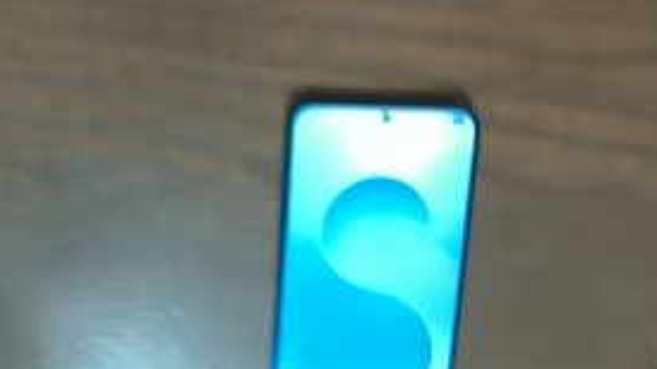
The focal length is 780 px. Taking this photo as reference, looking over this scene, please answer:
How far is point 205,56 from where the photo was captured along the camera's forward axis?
11.55 inches

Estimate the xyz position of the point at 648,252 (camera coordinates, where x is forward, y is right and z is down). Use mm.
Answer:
(357, 133, 29)

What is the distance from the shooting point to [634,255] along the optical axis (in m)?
0.35

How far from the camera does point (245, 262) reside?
31.2 cm

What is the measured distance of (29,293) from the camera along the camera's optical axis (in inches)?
11.49

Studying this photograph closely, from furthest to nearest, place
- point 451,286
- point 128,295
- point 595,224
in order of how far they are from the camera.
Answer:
1. point 595,224
2. point 451,286
3. point 128,295

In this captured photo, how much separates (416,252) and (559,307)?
0.245 feet

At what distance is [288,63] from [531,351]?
16.3 centimetres

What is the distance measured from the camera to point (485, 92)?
32.5 cm

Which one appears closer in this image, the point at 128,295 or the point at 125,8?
the point at 125,8

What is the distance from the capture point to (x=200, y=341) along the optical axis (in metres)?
0.31

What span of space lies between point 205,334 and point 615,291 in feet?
0.58

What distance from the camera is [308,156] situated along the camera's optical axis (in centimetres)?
30.3

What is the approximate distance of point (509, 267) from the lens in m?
0.34

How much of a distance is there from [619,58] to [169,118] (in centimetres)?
18.3

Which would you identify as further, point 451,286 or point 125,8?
point 451,286

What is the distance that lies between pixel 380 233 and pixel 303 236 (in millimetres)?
31

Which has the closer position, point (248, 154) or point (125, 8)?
point (125, 8)

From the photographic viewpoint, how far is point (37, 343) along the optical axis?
0.972ft

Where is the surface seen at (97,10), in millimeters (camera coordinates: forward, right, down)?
(280, -86, -65)

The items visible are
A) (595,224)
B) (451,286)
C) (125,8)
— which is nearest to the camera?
(125,8)

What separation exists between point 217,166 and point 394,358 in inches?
4.22

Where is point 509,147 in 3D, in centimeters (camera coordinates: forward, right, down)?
(33.2, 7.1, -1.5)
